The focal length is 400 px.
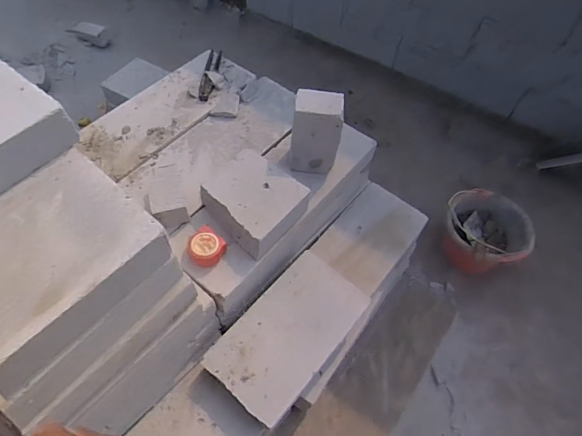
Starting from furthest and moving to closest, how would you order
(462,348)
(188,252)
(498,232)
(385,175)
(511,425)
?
(385,175), (498,232), (462,348), (511,425), (188,252)

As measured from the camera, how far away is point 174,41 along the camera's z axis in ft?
7.052

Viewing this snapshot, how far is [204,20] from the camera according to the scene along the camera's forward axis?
2.292 m

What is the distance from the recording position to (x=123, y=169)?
999 millimetres

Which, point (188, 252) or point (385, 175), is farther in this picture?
point (385, 175)

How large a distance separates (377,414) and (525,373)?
50.4 centimetres

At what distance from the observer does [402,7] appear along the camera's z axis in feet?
6.142

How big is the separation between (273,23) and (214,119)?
1487 mm

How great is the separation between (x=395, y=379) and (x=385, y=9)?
5.406 feet

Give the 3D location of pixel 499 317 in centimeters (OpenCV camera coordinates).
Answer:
(73.9, 35.4, 142.4)

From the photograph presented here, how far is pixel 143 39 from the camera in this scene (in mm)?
2128

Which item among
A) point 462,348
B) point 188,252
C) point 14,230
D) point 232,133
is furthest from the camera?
point 462,348

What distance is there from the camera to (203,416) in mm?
853

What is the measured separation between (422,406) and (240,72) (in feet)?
3.841

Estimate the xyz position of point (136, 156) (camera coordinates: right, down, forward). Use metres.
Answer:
(-0.394, -0.157, 1.023)

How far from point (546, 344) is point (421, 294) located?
41.9 centimetres

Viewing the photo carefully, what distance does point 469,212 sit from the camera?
4.886 feet

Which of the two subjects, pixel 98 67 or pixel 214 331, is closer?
pixel 214 331

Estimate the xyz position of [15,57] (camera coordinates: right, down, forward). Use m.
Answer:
(-1.372, -0.797, 2.002)

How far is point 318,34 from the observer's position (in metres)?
2.214

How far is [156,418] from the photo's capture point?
83.6 centimetres

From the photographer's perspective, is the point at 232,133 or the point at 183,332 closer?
the point at 183,332

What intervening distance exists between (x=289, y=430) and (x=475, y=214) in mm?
1028
